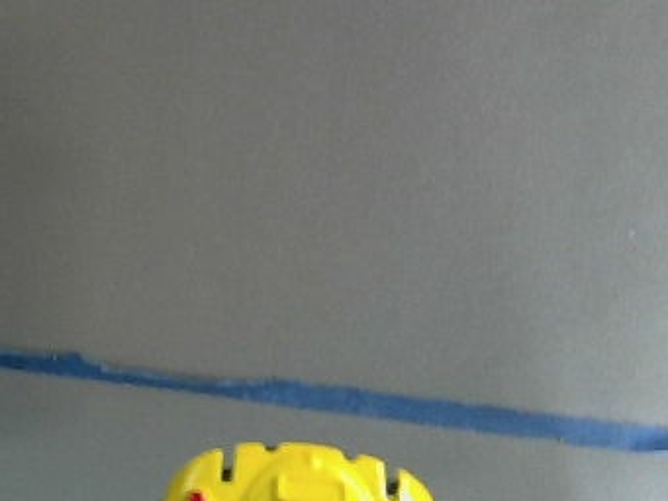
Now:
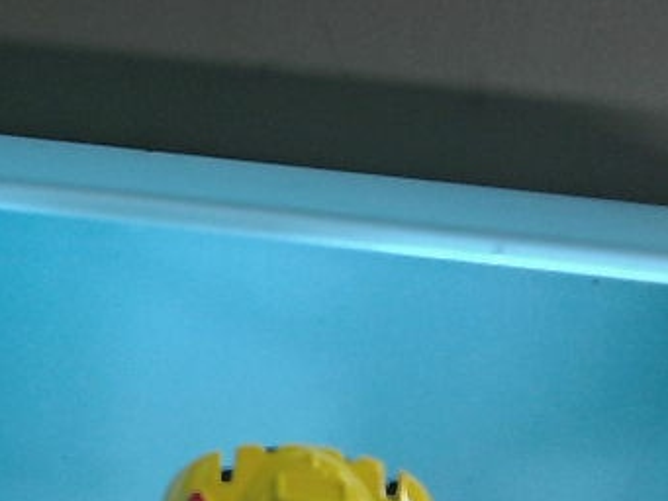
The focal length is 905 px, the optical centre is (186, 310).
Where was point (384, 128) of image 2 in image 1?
out of view
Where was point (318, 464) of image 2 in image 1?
moved
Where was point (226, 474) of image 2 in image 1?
on the gripper
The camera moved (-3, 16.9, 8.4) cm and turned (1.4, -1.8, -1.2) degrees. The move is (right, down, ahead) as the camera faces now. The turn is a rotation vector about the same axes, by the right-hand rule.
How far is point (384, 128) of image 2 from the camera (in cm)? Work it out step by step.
Same point in image 1: out of view, so can't triangulate
Estimated depth: about 23.3 cm
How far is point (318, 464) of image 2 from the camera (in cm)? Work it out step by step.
Same point in image 1: it moved, so can't triangulate
Estimated depth: about 13.5 cm
